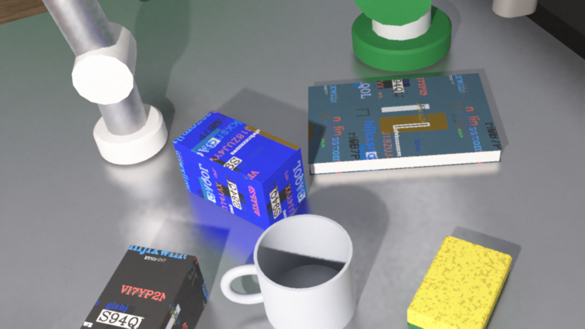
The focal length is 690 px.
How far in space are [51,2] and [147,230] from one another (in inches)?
10.53

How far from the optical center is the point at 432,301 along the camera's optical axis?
63.4 centimetres

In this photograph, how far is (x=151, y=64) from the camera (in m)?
1.030

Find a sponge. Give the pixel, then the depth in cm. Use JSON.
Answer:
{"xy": [459, 287], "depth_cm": 64.1}

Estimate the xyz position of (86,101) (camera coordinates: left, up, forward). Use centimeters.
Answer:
(29.4, 9.0, 97.7)

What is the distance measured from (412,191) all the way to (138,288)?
1.061 feet

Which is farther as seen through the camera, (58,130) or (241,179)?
(58,130)

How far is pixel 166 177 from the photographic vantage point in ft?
2.750

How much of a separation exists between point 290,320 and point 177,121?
38.4 cm

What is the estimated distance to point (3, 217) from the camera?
0.819 m

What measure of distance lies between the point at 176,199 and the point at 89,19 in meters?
0.225

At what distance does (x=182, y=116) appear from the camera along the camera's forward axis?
92.6 centimetres

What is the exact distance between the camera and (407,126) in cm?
82.9

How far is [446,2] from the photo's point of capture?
1065mm

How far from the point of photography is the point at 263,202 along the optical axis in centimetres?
71.9

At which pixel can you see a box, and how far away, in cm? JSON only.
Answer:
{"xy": [241, 169], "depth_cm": 71.8}

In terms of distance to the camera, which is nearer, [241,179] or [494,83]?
[241,179]

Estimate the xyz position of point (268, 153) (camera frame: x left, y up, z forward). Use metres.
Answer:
(0.026, 0.012, 0.732)

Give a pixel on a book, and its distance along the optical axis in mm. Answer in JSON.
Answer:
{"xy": [400, 125], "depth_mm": 833}

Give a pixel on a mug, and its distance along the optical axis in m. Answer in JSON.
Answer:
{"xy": [301, 266], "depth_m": 0.708}

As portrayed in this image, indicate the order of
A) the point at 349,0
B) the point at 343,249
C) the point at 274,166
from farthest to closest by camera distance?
the point at 349,0 → the point at 274,166 → the point at 343,249
